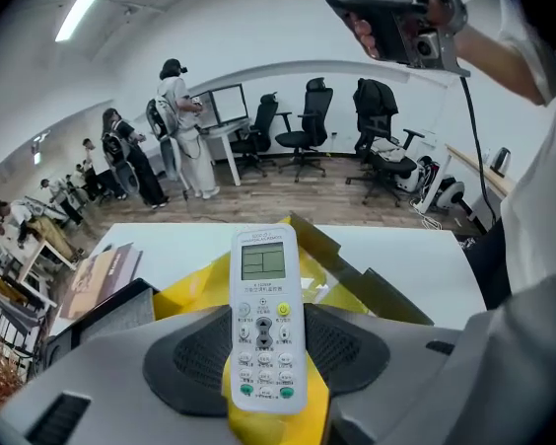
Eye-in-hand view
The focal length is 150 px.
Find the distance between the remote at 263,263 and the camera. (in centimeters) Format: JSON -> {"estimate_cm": 9.3}
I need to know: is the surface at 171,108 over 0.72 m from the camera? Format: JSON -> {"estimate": true}
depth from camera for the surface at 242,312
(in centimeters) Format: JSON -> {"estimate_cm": 8.6}
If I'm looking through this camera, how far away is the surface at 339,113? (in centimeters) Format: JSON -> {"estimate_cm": 190.9}
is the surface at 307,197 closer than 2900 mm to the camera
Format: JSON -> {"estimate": true}
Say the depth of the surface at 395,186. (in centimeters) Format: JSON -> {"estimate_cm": 156.9}
